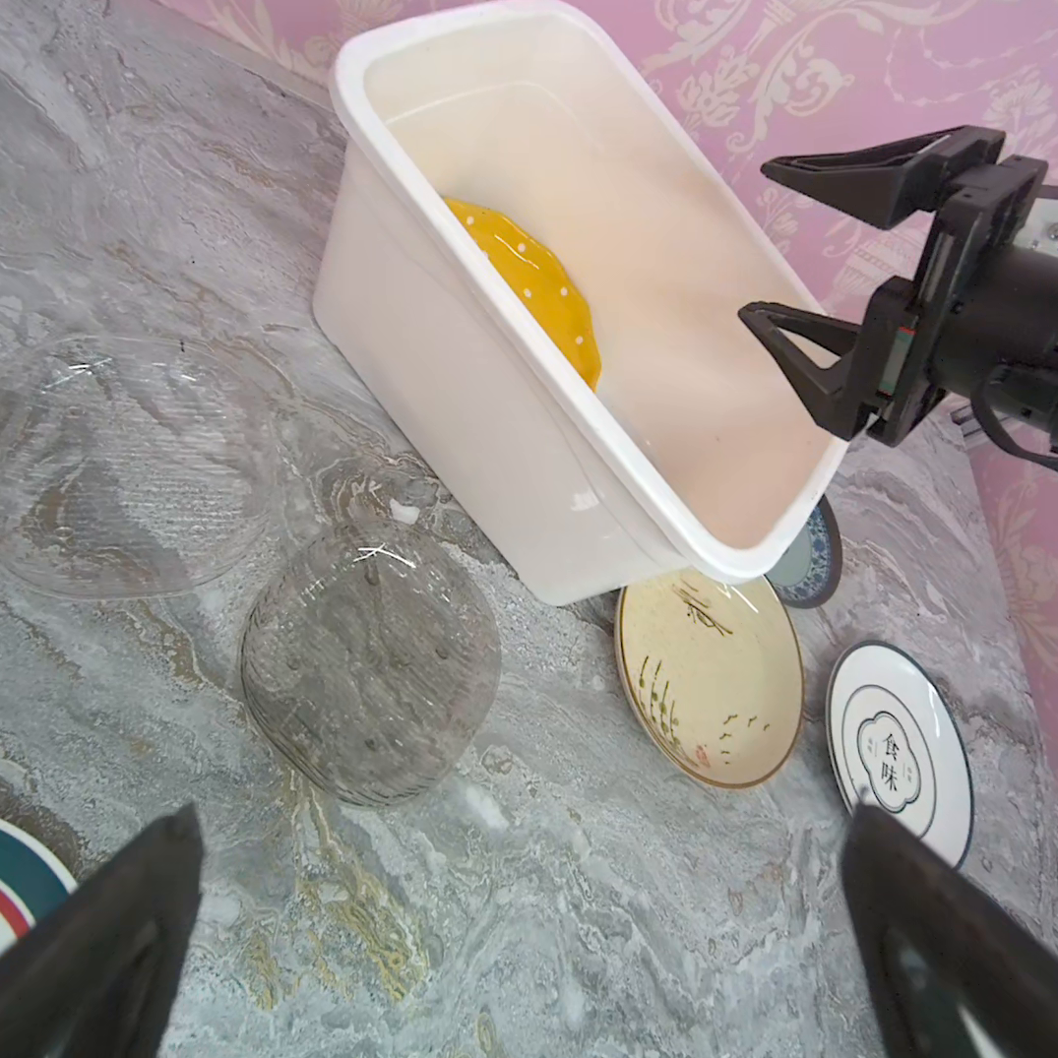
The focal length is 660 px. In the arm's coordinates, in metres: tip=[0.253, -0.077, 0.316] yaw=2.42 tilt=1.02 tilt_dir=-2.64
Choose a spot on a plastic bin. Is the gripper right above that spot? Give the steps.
Plastic bin: pixel (341, 71)
Going straight down, the gripper lands at: (219, 830)
Offset right in the image ≈ -0.023 m (measured in the arm's xy plane; from this camera angle, the point appears right of the landing spot)
Offset up in the image ≈ 0.305 m
Image right, in the arm's axes = (cos(yaw), sin(yaw)) = (cos(2.42), sin(2.42)) = (-0.751, 0.661)
Image up, in the arm's axes = (-sin(yaw), cos(yaw)) = (-0.661, -0.751)
Move = offset right × image right + offset up × image up = -0.023 × (-0.751, 0.661) + 0.305 × (-0.661, -0.751) = (-0.184, -0.244) m
New position = tip + move = (0.253, -0.077) + (-0.184, -0.244) = (0.069, -0.321) m
Distance to move = √((-0.184)² + (-0.244)²) = 0.306 m
Lined up (within 0.02 m)? 0.306 ≥ 0.02, so no
